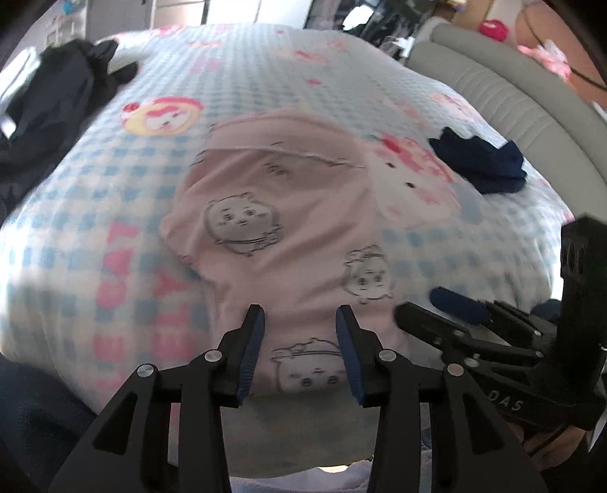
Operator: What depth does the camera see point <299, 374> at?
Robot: 4.2 in.
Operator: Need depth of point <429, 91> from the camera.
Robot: 21.2 in.
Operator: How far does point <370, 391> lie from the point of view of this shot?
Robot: 2.4 in.
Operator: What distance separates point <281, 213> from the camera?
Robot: 5.2 in.
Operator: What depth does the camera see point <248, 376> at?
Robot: 2.9 in.
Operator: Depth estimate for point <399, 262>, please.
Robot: 6.7 in.
